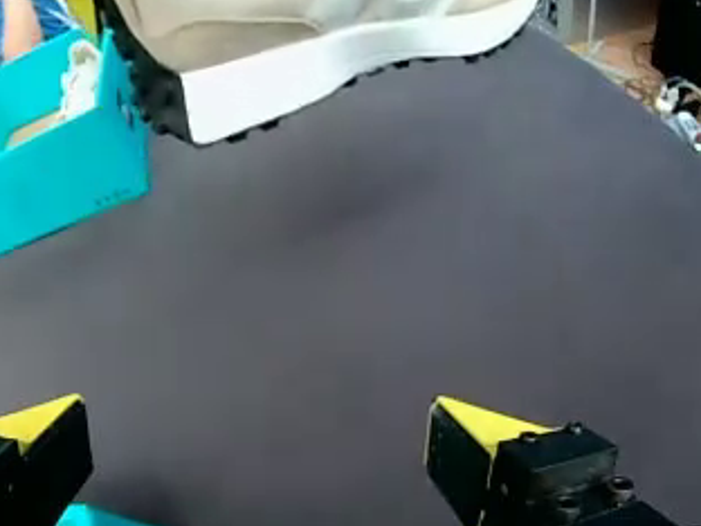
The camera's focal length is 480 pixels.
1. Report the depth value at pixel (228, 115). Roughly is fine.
That's 20 centimeters.
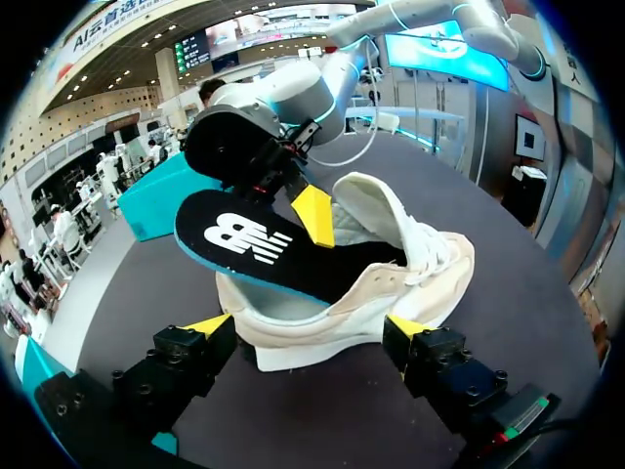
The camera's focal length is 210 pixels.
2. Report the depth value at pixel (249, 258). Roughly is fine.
That's 11 centimeters.
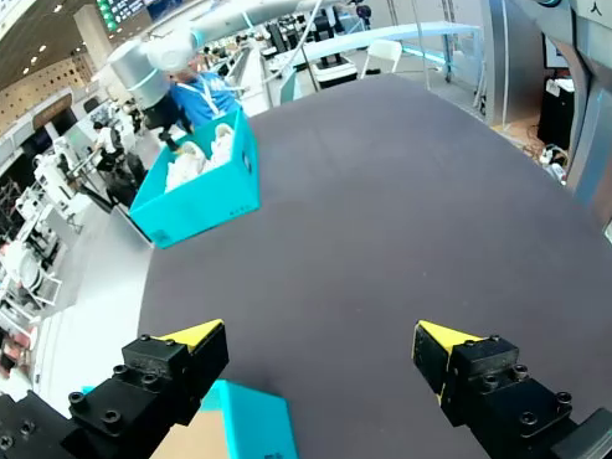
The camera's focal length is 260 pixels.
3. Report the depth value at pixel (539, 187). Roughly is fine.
That's 38 centimeters.
